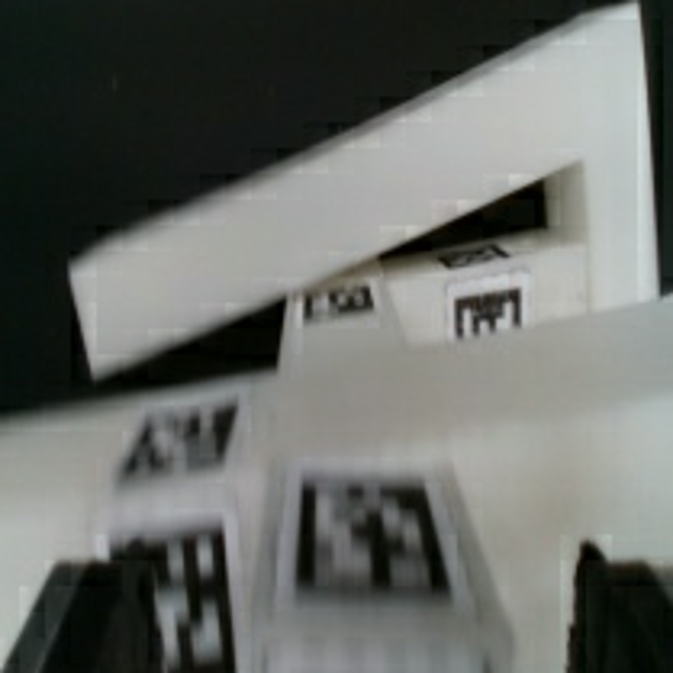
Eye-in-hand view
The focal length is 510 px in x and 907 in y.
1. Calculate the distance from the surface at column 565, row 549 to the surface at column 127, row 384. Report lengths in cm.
15.0 centimeters.
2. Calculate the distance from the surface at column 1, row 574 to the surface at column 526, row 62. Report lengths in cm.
15.2 centimeters.
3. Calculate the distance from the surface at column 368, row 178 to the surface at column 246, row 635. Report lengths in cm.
8.8 centimeters.
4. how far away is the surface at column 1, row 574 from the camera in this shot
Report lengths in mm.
106 millimeters.
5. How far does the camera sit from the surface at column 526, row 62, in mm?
150 millimeters.
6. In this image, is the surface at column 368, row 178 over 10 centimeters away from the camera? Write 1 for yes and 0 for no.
1
